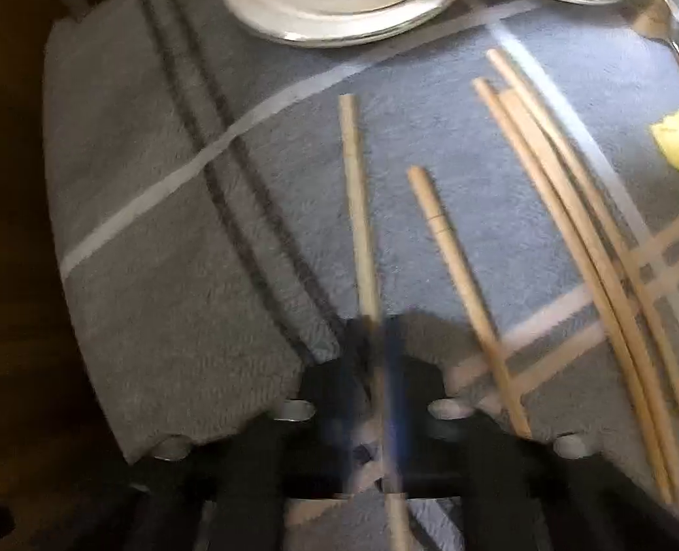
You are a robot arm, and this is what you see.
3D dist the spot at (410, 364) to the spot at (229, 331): 6.6cm
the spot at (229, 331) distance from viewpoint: 13.5cm
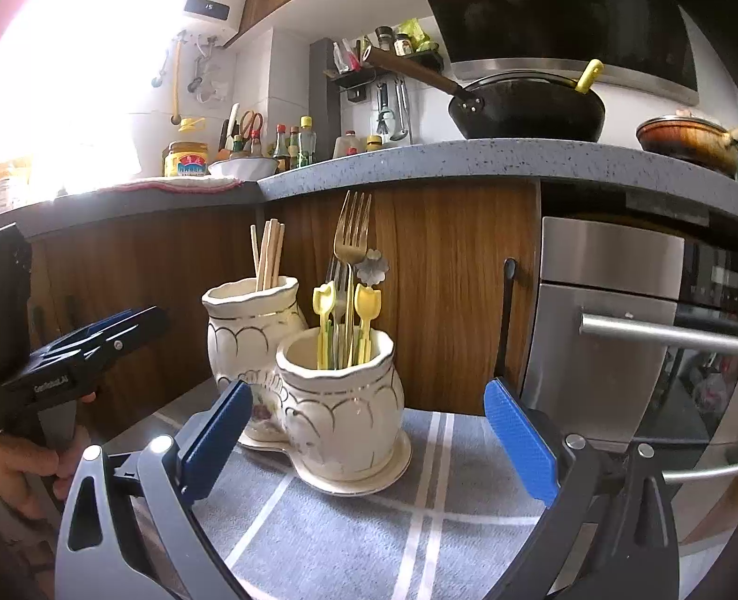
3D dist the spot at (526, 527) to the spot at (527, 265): 27.3cm
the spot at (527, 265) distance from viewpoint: 30.2cm
